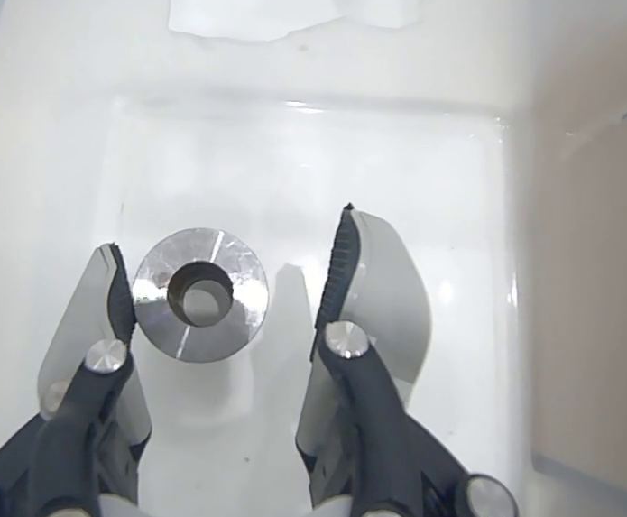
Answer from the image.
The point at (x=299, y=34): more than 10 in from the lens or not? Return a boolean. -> false
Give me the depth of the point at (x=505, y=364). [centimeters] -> around 18.0 cm
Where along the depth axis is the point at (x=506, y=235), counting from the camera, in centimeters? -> around 18.7 cm
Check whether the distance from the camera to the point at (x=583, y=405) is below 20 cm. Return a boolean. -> true
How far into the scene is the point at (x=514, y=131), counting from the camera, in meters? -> around 0.191 m
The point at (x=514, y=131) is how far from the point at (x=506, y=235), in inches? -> around 1.8 in
